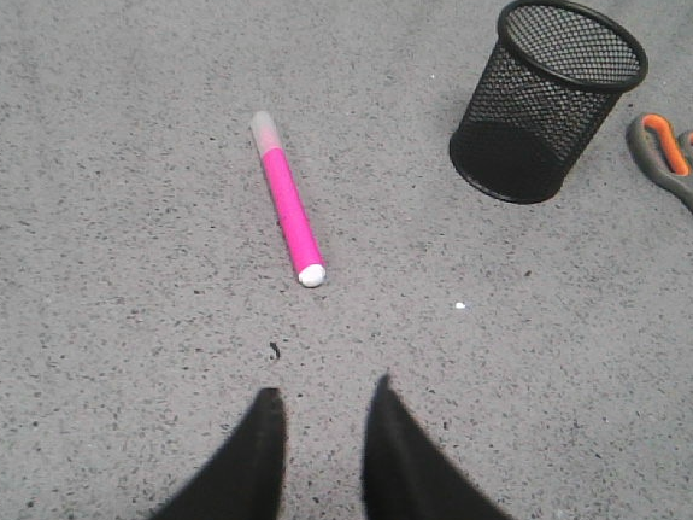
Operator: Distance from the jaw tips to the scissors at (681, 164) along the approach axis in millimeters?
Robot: 331
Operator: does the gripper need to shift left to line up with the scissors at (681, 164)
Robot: No.
